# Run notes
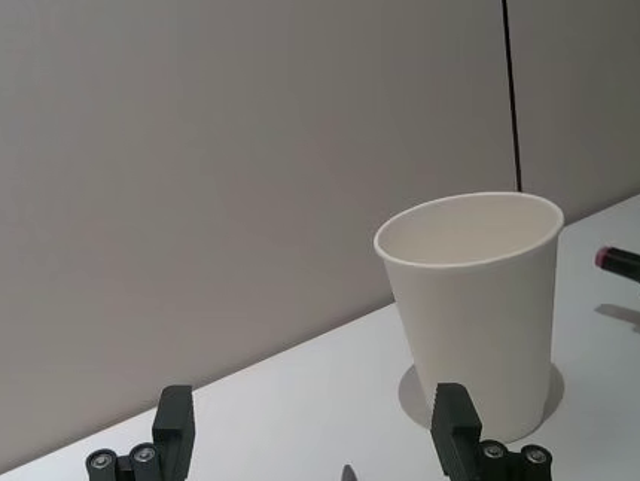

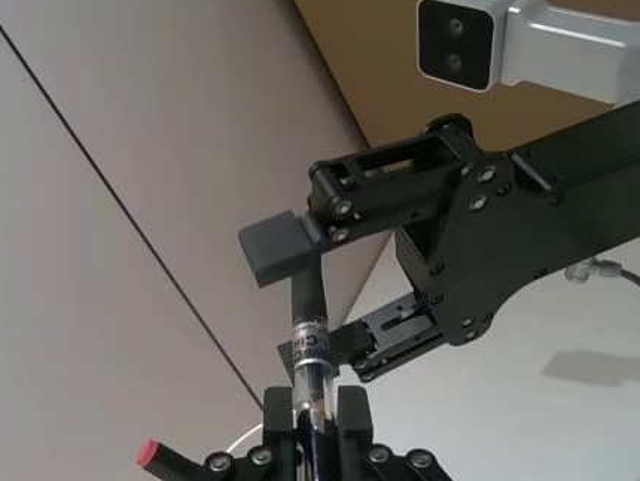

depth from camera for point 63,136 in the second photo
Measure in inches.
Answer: 17.3 inches or so.
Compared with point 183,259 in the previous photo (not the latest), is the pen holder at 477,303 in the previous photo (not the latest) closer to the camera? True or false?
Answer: True
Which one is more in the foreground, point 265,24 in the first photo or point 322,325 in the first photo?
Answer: Point 265,24 in the first photo is closer.
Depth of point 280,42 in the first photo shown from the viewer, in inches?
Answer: The camera is 15.1 inches from point 280,42 in the first photo shown.
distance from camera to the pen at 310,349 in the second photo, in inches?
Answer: Its depth is about 6.7 inches.
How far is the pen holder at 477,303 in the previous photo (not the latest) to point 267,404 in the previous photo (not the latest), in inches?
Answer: My estimate is 6.9 inches.
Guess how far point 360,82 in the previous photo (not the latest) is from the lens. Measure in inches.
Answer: Point 360,82 in the previous photo (not the latest) sits about 16.3 inches away.
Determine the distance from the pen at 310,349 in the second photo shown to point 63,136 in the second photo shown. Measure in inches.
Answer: About 13.7 inches, straight-line.
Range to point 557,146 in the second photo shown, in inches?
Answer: Close to 7.7 inches.
